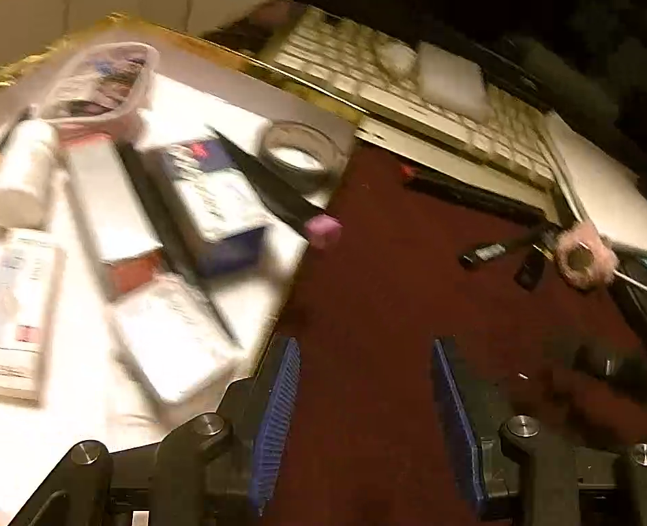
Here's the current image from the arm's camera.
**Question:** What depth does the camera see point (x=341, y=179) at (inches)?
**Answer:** It's about 11.4 in away.

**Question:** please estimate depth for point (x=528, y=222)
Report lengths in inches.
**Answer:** It's about 13.1 in away.

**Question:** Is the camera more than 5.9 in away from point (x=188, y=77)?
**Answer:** Yes

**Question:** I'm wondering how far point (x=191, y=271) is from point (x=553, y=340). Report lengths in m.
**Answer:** Roughly 0.172 m.

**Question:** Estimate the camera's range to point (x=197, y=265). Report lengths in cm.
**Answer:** Approximately 19.1 cm.

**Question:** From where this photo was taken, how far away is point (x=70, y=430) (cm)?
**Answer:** Looks like 13.6 cm.

